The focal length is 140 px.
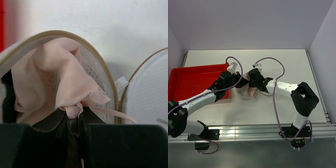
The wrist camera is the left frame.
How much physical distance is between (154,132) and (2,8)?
311mm

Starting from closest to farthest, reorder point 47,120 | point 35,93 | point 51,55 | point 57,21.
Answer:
point 47,120 → point 51,55 → point 35,93 → point 57,21

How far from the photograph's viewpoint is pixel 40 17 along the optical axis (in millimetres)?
243

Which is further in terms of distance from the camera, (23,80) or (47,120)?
(23,80)

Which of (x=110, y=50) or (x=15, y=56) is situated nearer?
(x=15, y=56)

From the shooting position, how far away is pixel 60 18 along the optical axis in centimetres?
23.2

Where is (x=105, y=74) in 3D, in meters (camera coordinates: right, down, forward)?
(0.023, -0.010, 0.149)

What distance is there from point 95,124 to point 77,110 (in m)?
0.066

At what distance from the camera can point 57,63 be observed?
0.109 m

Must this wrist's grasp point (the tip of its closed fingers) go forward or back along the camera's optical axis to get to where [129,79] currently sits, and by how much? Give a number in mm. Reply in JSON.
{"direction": "forward", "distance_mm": 57}

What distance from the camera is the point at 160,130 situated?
34mm

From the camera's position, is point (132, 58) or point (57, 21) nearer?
point (132, 58)

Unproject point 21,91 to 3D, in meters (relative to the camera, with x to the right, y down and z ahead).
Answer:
(-0.056, 0.007, 0.121)

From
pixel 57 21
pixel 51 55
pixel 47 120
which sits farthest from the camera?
pixel 57 21

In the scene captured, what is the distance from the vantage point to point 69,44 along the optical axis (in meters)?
0.111

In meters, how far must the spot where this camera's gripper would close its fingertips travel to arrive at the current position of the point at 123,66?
0.102

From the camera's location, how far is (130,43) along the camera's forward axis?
0.205m

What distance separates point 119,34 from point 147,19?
4.3cm

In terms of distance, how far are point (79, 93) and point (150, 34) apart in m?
0.159

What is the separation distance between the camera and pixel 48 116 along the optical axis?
0.090 meters

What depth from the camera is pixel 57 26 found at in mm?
235

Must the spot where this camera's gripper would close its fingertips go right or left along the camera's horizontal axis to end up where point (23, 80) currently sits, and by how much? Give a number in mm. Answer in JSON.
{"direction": "left", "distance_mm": 44}

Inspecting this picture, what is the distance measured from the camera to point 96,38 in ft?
0.715

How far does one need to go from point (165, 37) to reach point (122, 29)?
0.199 feet

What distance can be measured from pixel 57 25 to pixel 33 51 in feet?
0.468

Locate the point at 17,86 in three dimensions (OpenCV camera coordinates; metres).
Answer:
(-0.058, 0.002, 0.117)

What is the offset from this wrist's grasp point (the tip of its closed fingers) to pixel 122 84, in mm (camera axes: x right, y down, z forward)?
(62, -17, 47)
